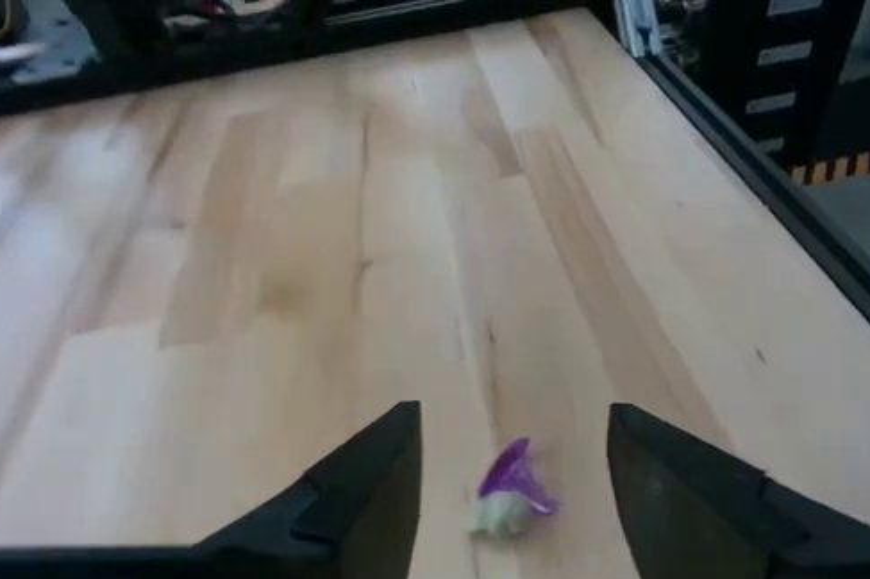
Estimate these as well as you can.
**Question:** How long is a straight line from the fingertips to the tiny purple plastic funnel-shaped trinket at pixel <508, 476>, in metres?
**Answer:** 0.070 m

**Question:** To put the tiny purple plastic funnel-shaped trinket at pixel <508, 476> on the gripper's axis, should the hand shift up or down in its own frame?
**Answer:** down

